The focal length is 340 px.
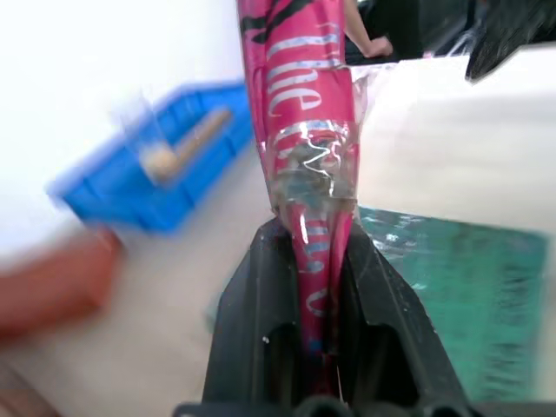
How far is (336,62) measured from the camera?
0.229ft

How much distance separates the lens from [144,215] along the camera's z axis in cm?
44.6

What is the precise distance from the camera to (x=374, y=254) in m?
0.07

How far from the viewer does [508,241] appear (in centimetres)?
26.7

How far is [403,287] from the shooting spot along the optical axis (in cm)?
6.3

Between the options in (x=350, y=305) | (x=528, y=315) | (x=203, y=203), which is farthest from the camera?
(x=203, y=203)

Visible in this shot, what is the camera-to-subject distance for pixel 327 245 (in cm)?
6.6

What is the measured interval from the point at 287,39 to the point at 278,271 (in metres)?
0.05

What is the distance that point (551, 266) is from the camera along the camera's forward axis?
240 mm

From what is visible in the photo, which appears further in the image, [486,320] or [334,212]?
[486,320]

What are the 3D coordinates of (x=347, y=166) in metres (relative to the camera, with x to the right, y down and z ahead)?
(0.014, -0.009, 0.069)

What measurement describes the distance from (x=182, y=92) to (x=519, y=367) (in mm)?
678

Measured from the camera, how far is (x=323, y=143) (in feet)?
0.22

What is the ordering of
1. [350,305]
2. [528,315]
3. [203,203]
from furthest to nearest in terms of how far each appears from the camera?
[203,203], [528,315], [350,305]

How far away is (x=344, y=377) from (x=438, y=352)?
1.8cm

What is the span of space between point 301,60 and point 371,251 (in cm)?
4.1

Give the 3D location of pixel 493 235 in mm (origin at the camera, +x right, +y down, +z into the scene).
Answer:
(175, 21, 276)

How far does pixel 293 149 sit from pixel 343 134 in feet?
0.04

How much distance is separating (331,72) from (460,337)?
22.5 cm

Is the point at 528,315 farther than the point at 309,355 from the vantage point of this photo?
Yes

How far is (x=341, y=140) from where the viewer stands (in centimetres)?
6.9

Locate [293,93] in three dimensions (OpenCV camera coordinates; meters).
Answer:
(0.003, -0.024, 0.070)

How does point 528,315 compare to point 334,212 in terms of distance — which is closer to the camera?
point 334,212
